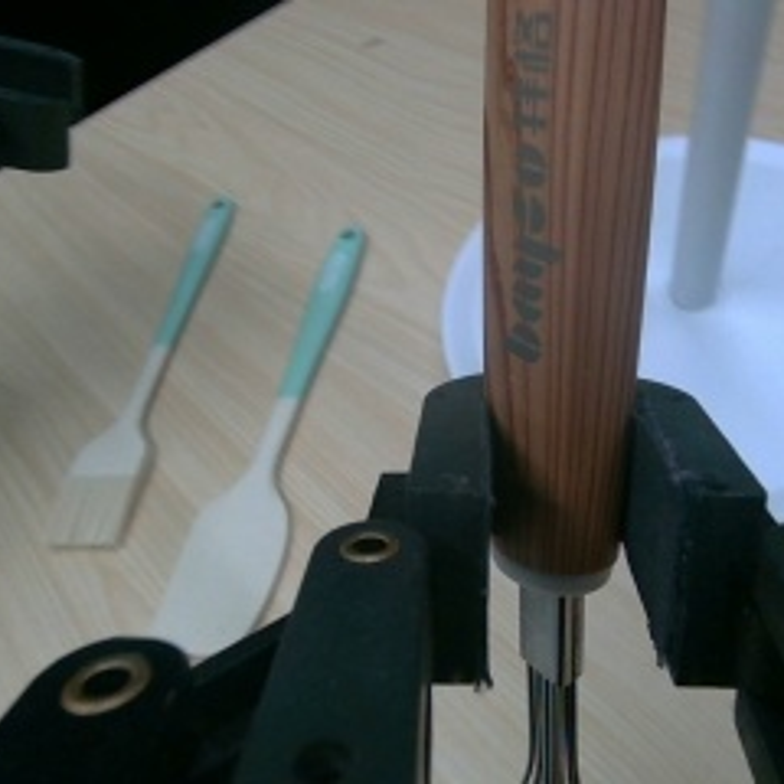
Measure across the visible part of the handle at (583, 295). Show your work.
True span ≈ 1.9 cm
Opposite edges: (486, 294), (642, 297)
Apparent span = √((642 − 486)² + (297 − 294)²) = 156 px
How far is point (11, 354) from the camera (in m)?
0.343
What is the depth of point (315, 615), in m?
0.060
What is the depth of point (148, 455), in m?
0.291
